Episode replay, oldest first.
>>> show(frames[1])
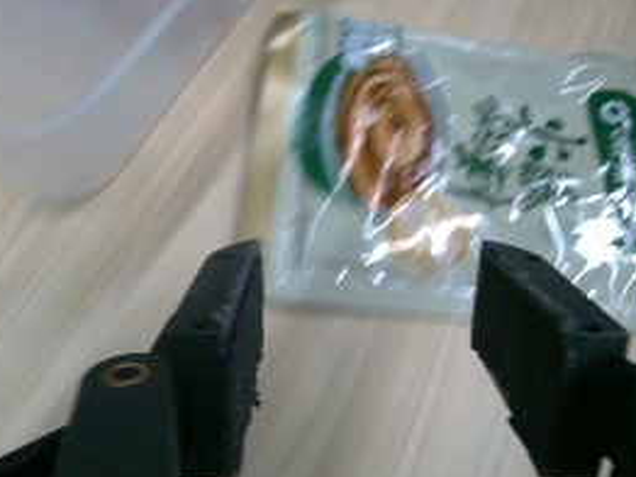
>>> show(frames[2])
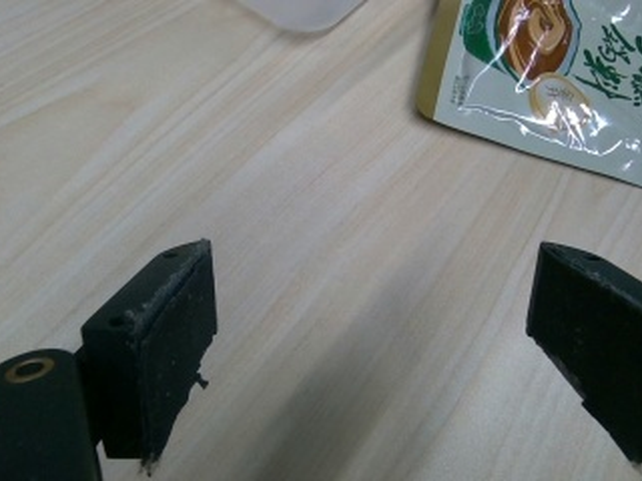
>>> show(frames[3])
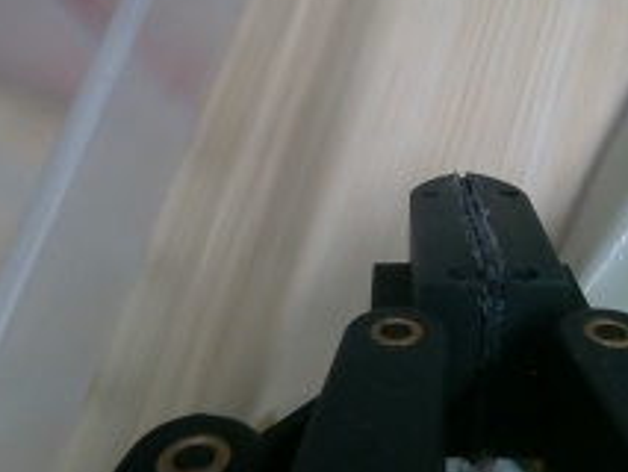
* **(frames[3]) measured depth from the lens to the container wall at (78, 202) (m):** 0.10
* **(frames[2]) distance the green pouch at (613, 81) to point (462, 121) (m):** 0.08
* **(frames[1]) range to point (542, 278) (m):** 0.09
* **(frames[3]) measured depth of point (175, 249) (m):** 0.13
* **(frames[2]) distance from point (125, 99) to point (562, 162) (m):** 0.19
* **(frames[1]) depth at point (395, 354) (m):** 0.17
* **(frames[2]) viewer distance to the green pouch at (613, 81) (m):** 0.20
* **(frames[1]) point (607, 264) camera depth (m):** 0.19
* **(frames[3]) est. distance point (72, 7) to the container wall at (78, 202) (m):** 0.07
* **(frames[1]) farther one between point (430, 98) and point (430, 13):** point (430, 13)
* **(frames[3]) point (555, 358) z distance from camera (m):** 0.07
